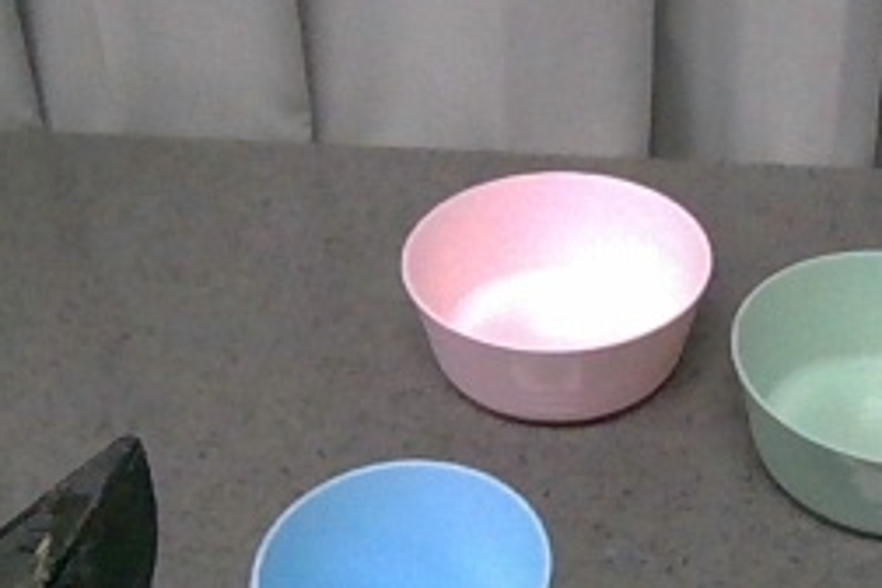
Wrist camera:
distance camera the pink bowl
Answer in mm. 599 millimetres.
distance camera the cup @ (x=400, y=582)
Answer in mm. 405 millimetres.
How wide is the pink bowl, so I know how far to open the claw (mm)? 114 millimetres.
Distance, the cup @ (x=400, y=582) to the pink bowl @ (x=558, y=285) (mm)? 210 millimetres.
